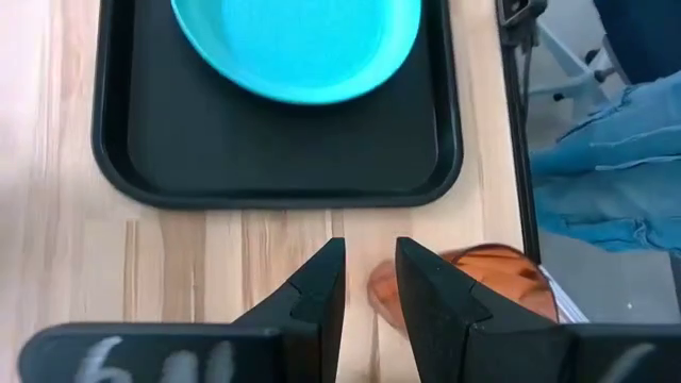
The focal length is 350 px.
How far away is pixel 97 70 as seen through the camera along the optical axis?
0.994 feet

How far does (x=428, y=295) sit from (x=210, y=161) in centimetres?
30.2

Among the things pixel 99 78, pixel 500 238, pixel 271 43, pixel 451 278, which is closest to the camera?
pixel 451 278

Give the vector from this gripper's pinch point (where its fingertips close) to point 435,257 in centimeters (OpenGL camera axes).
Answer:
(1.4, 0.3, 2.1)

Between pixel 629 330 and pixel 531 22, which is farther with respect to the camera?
pixel 531 22

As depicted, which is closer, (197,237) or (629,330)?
(629,330)

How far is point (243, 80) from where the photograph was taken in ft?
1.042

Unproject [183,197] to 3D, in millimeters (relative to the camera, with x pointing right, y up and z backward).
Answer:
(-143, -3, -309)

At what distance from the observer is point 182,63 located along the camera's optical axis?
34.1 cm

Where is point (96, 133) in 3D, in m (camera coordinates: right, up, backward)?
(-0.213, 0.052, -0.294)

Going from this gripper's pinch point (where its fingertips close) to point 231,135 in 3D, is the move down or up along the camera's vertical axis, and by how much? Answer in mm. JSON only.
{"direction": "up", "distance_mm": 77}

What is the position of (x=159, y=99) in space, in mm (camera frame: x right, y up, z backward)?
(-177, 92, -330)

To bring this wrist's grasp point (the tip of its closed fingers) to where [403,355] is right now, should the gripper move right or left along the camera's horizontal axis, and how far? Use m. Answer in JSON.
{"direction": "right", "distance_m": 0.053}

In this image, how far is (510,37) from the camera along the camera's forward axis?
436 millimetres

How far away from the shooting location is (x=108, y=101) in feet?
0.996

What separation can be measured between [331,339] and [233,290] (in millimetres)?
279

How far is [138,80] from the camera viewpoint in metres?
0.328

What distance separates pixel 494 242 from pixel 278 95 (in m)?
0.292

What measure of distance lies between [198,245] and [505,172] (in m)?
0.357

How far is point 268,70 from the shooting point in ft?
1.145

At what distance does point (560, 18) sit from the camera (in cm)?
146.4

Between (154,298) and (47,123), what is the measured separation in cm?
18.4

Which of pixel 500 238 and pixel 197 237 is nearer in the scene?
pixel 197 237

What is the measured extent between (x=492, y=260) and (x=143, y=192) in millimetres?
283

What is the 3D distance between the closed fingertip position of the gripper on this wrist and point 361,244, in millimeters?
254

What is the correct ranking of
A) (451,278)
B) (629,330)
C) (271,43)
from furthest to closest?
(271,43) → (451,278) → (629,330)

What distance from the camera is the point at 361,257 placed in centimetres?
35.9
